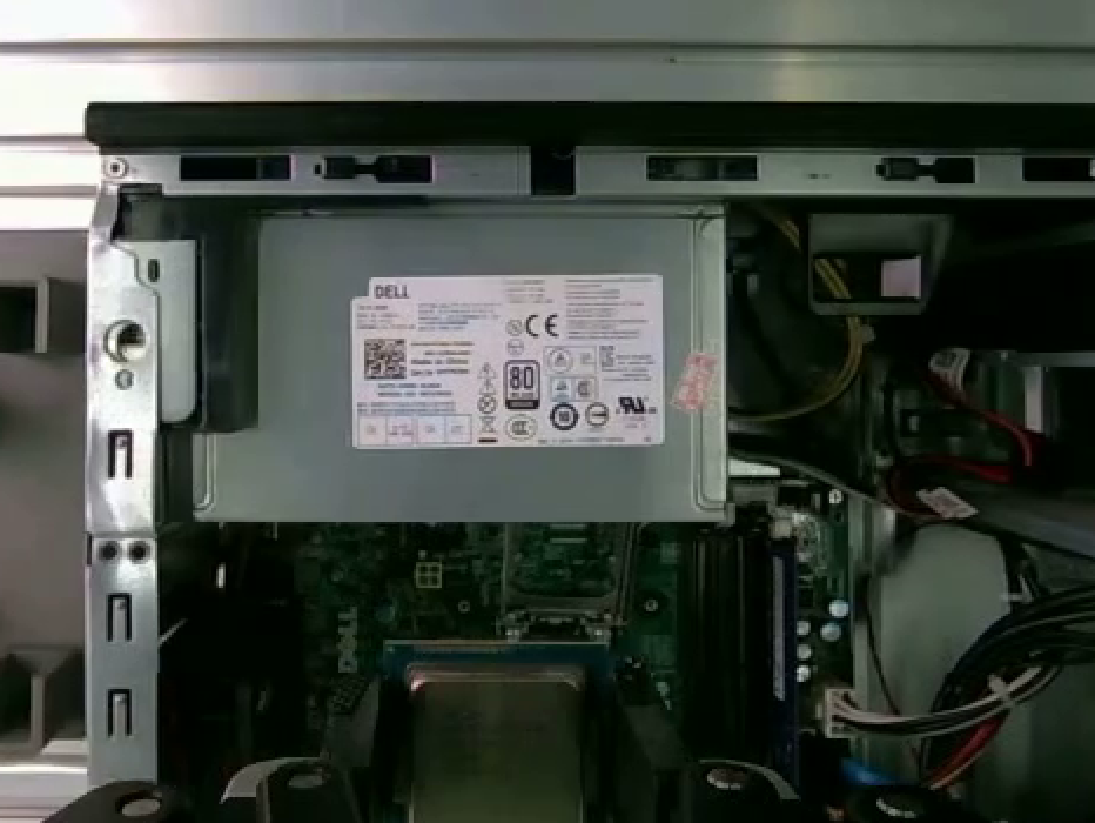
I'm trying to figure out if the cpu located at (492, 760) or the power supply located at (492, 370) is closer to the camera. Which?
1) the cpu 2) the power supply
1
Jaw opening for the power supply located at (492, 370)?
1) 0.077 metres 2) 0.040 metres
1
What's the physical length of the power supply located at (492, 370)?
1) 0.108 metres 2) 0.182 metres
1
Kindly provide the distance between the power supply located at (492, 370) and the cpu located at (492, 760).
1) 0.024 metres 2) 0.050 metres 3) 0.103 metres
3
